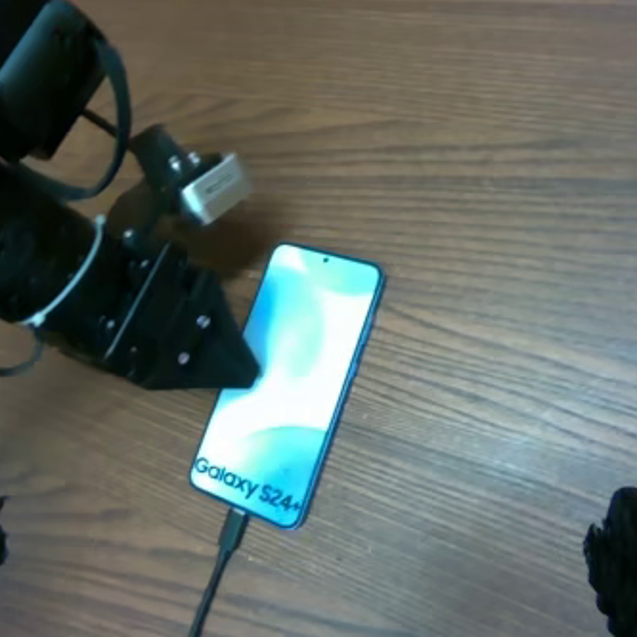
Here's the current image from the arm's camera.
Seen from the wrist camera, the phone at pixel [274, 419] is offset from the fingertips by 1.9 cm to the left.
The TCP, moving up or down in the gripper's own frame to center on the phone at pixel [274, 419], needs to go 14.6 cm down.
